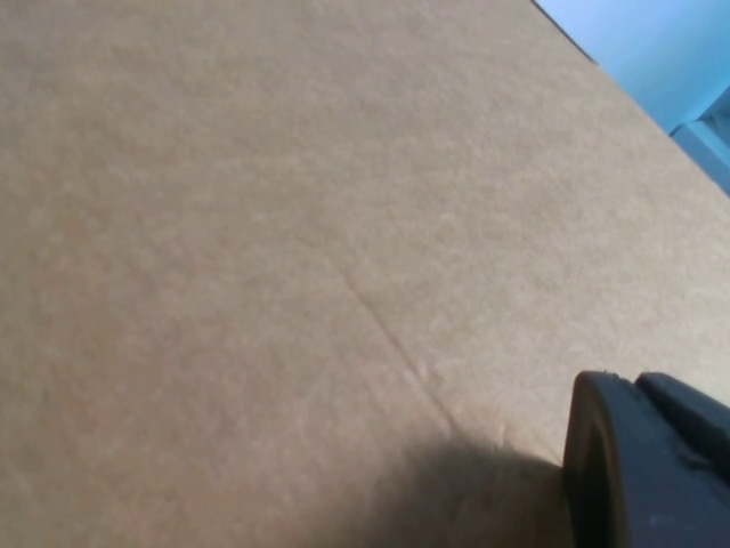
- I need to know which is nearer the camera, the point at (621, 403) or the point at (595, 26).
- the point at (621, 403)
- Tell me the distance from the viewpoint to the point at (592, 392).
- roughly 10.7cm
- How far into the scene is the point at (576, 472), counting from the camera?
- roughly 11.2cm
- Is the point at (597, 405) out past 4cm from the camera? Yes or no?
- yes
- Measure the point at (576, 472) to the point at (595, 26), straight line.
- roughly 64.5cm
